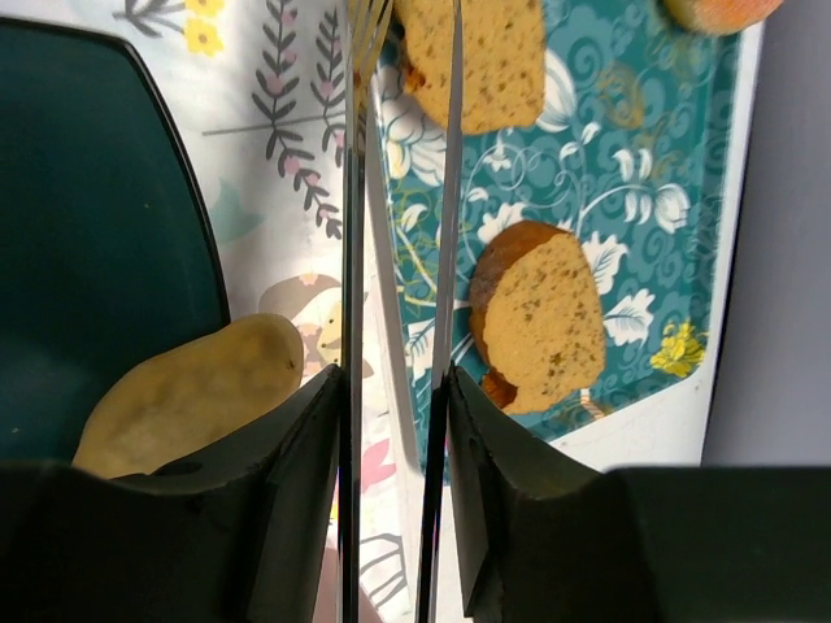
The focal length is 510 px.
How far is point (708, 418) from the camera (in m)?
0.493
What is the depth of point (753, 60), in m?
0.365
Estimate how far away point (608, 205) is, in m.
0.333
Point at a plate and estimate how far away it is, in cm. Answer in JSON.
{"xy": [618, 165], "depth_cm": 32.7}
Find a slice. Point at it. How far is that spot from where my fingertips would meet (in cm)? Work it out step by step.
Where the fingertips would meet: at (394, 375), depth ≈ 14.9 cm
Slice: at (535, 301), depth ≈ 29.5 cm
Forward = object depth - fingertip depth = 29.5 - 14.9 = 14.6 cm
Right of the fingertips ≈ 7.6 cm
Down from the fingertips ≈ -2.7 cm
Distance = √(forward² + right² + down²) = √(14.6² + 7.6² + (-2.7)²) = 16.7 cm
